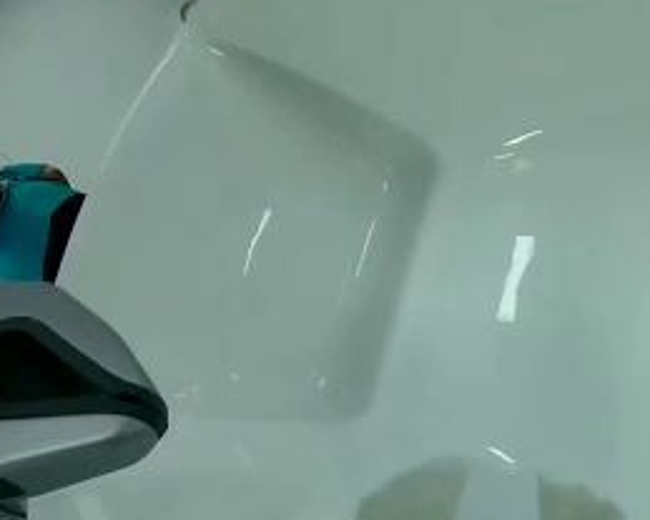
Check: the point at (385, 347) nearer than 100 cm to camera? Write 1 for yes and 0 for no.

1

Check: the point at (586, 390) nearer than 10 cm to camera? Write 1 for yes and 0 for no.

0

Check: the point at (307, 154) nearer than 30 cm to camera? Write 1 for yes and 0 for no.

0

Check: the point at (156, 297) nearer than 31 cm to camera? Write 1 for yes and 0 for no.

0

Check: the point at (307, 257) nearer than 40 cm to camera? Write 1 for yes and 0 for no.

0

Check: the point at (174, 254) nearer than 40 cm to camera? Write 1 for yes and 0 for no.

0

